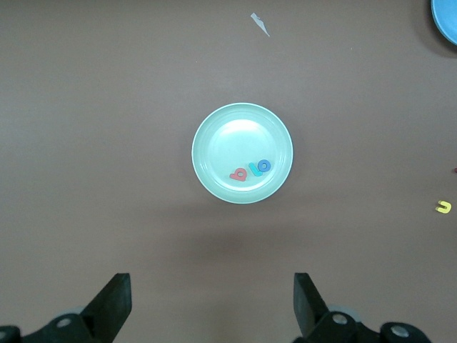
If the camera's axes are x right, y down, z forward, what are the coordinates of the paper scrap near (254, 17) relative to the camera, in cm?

(4.6, -30.3, 53.0)

